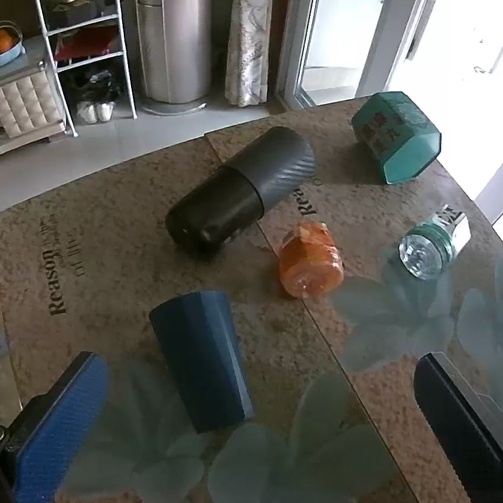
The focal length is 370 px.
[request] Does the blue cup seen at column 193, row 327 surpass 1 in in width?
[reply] yes
